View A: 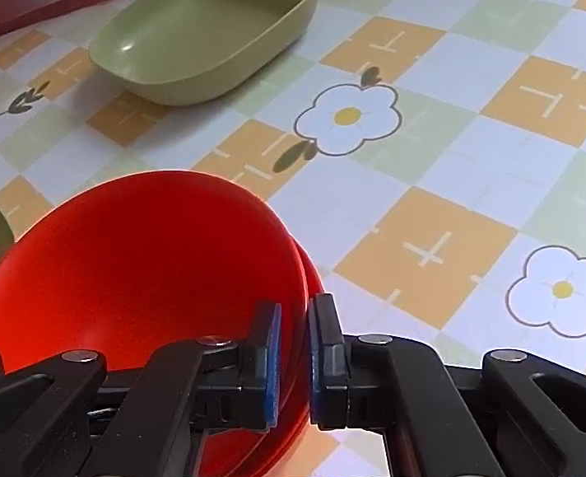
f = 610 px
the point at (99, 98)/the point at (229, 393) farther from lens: The point at (99, 98)
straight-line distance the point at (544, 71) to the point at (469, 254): 12.3cm
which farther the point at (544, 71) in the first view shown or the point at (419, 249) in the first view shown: The point at (544, 71) in the first view shown
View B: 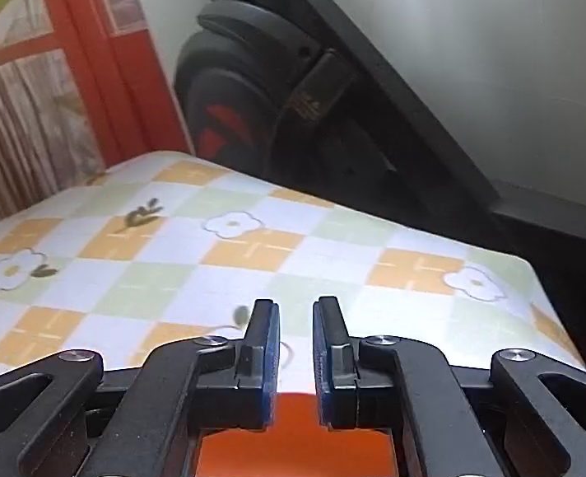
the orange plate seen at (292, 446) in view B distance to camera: 24.7cm
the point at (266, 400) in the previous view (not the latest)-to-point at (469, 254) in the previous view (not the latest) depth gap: 14.8cm
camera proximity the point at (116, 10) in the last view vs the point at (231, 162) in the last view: The point at (116, 10) in the last view
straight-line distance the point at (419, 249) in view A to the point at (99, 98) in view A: 25.9cm
